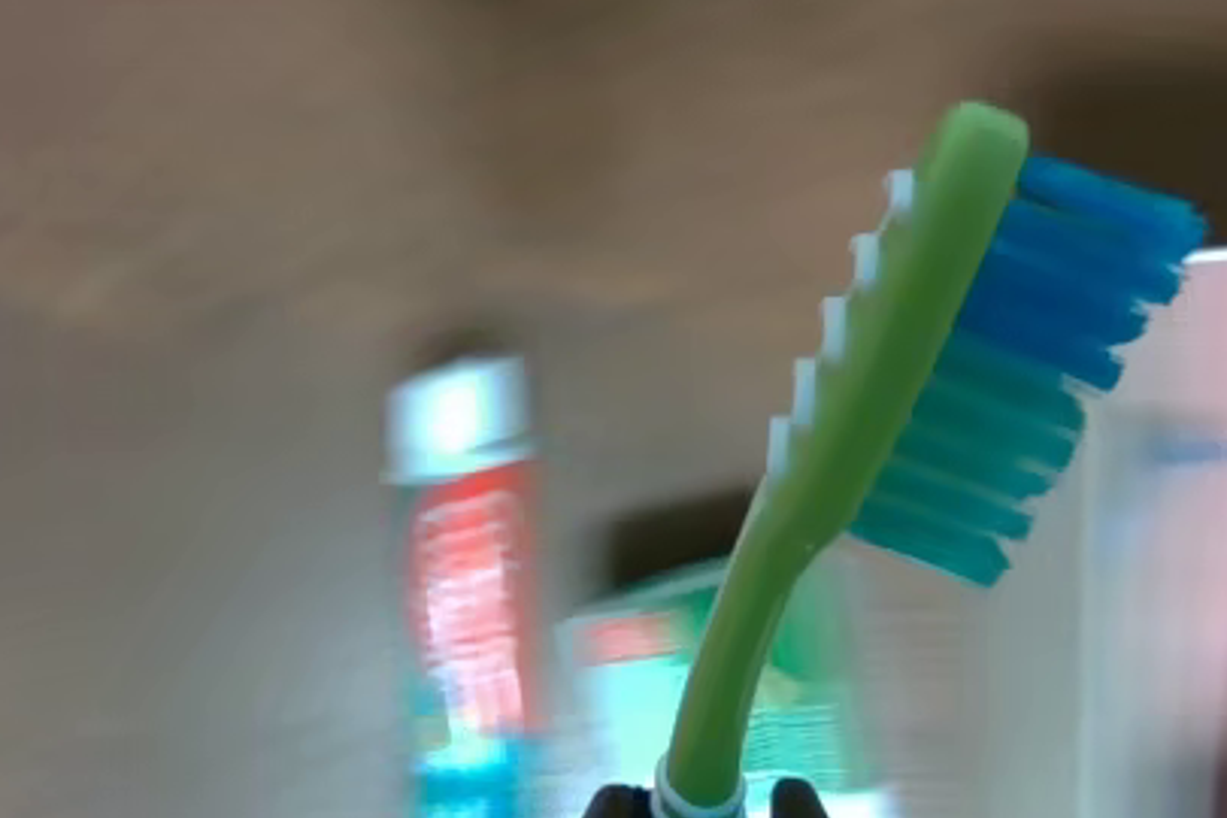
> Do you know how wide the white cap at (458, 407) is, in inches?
1.3 in
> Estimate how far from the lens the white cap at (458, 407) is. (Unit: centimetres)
23.2 cm
